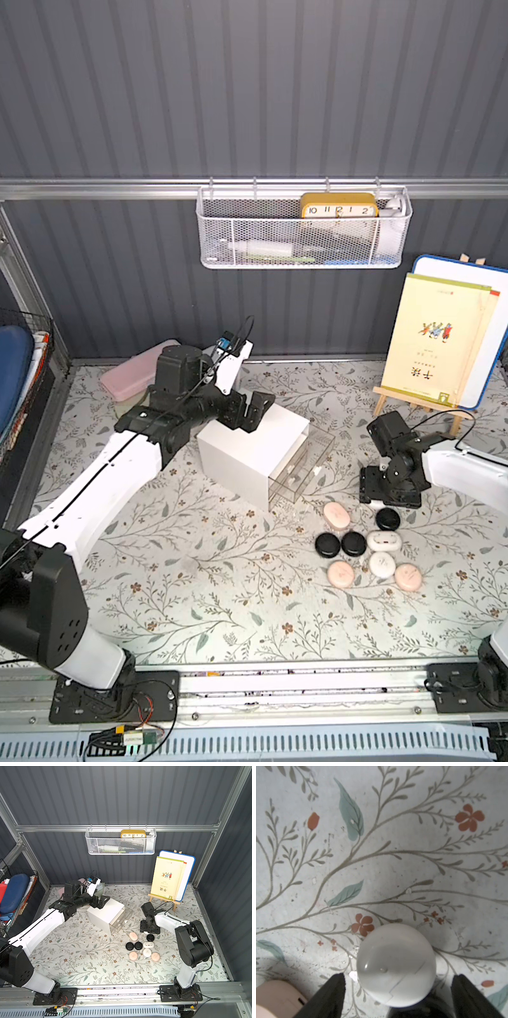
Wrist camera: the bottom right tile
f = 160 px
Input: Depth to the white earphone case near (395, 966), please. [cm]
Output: 9.3
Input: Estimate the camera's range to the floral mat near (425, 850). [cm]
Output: 9.5
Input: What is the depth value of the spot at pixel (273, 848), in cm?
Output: 11.3
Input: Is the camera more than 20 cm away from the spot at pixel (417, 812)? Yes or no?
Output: no
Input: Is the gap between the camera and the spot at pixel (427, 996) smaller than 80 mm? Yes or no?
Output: no
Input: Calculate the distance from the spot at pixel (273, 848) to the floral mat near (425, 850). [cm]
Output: 9.8
